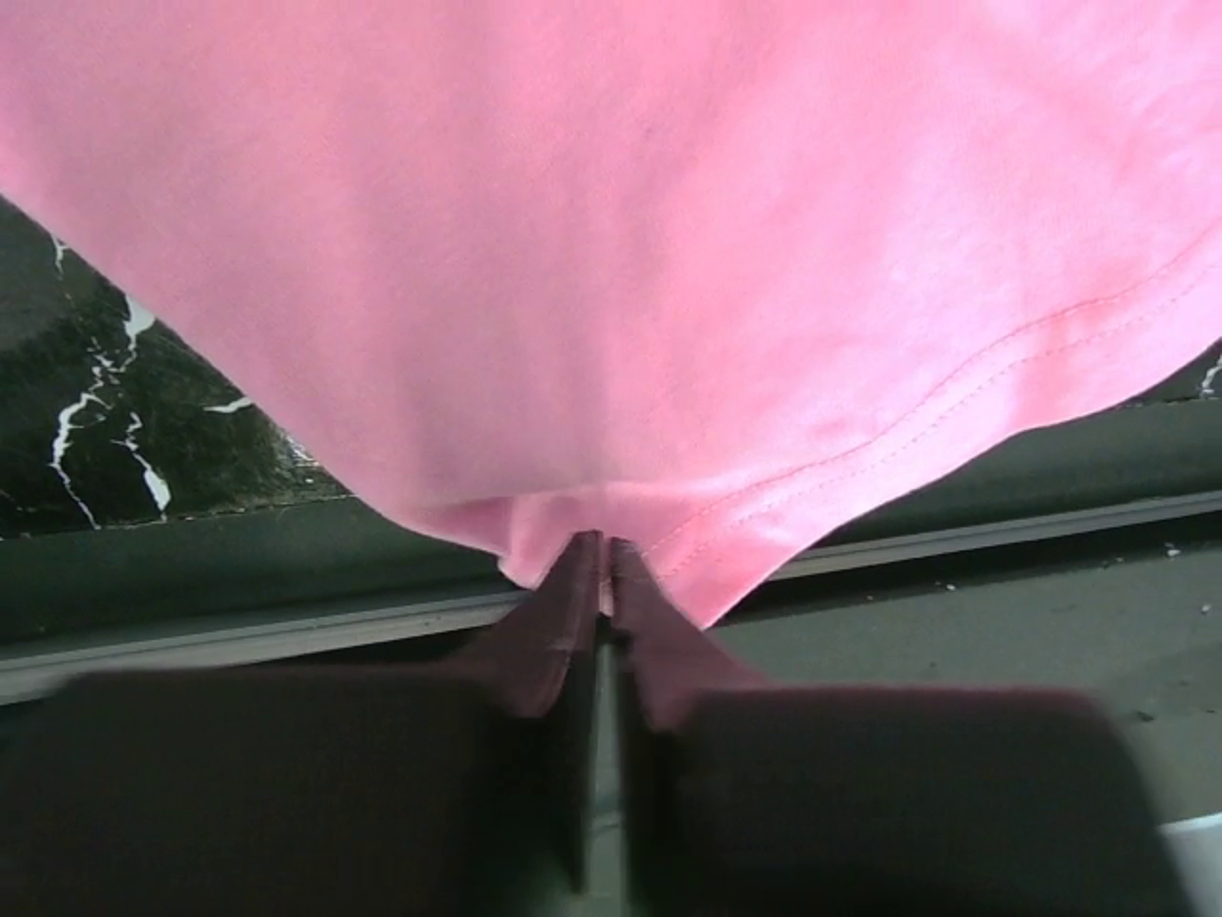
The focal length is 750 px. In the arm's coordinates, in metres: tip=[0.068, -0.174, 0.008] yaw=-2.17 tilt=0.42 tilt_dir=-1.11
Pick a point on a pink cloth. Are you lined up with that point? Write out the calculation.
Pink cloth: pixel (694, 277)
Where the gripper would land: (604, 561)
Error right in the picture ≈ 0.015 m
Error up in the picture ≈ 0.056 m
Picture right, in the arm's axes = (cos(yaw), sin(yaw)) = (cos(-2.17), sin(-2.17)) = (-0.564, -0.826)
Picture up, in the arm's axes = (-sin(yaw), cos(yaw)) = (0.826, -0.564)
Move = error right × picture right + error up × picture up = 0.015 × (-0.564, -0.826) + 0.056 × (0.826, -0.564) = (0.038, -0.044) m
New position = tip + move = (0.068, -0.174) + (0.038, -0.044) = (0.106, -0.218) m
Length of the move = √(0.038² + (-0.044)²) = 0.058 m
Lined up (within 0.02 m)? 0.058 ≥ 0.02, so no
